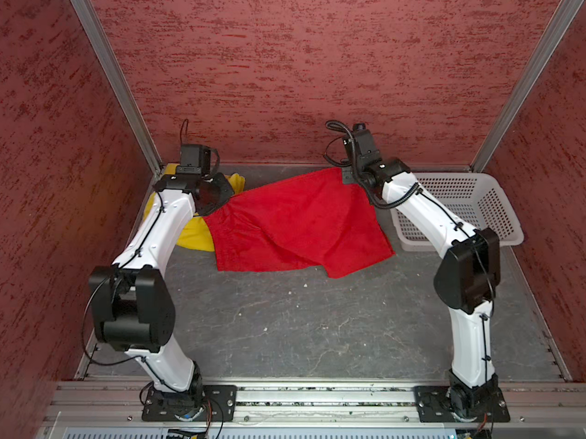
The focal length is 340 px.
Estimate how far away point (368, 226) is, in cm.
100.8
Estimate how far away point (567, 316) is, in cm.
85.7
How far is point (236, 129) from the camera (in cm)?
115.7
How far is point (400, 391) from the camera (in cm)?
78.6
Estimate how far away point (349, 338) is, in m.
0.85
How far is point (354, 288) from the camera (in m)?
0.94
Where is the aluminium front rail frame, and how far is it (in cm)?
(552, 430), 77.1 cm
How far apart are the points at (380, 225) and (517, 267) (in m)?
0.45
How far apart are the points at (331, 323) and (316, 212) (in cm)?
29.7
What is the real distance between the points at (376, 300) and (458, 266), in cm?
44.5
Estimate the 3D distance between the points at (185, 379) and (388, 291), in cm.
55.7
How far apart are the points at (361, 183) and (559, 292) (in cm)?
65.7
